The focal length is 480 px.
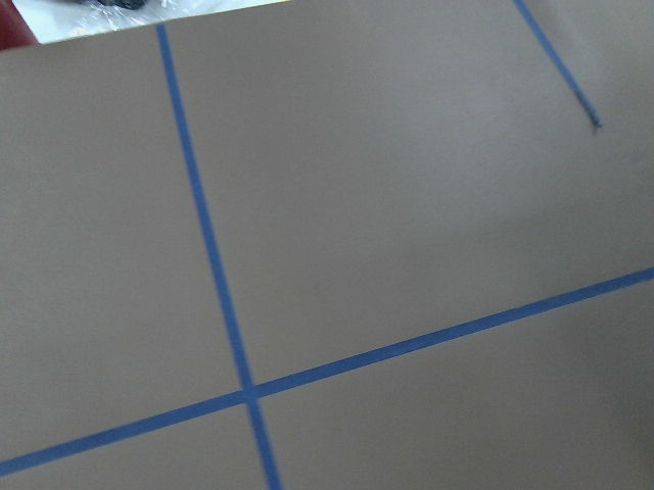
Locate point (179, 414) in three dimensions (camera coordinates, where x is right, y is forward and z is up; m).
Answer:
(-0.113, 0.362, -0.128)

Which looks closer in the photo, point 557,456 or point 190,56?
point 557,456

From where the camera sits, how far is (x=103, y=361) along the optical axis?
37.7cm

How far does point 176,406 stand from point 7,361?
5.60 inches

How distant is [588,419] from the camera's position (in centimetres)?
36.4

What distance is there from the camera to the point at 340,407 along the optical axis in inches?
14.40

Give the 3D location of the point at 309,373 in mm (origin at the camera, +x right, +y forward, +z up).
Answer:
(-15, 376, -99)

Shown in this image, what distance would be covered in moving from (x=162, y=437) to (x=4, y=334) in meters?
0.16

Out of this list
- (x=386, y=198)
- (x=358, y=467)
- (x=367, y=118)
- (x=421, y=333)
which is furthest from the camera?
(x=367, y=118)

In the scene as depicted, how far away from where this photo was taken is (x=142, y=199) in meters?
0.43

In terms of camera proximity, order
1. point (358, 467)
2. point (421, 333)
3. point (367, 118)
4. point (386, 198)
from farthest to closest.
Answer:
1. point (367, 118)
2. point (386, 198)
3. point (421, 333)
4. point (358, 467)

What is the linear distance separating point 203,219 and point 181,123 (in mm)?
112

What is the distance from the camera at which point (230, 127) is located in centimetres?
46.7

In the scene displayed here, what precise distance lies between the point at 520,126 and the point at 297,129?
0.726 feet

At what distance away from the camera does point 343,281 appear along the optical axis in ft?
1.33

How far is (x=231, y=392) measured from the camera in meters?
0.37

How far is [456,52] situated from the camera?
51.0cm

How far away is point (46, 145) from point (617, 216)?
1.772ft

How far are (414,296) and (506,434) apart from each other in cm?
12.5

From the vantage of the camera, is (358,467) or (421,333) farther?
(421,333)

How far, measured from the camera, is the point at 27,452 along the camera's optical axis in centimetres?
35.1

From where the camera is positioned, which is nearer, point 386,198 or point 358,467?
point 358,467

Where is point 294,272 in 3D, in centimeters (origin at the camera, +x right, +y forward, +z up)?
(-2.8, 40.9, -2.1)
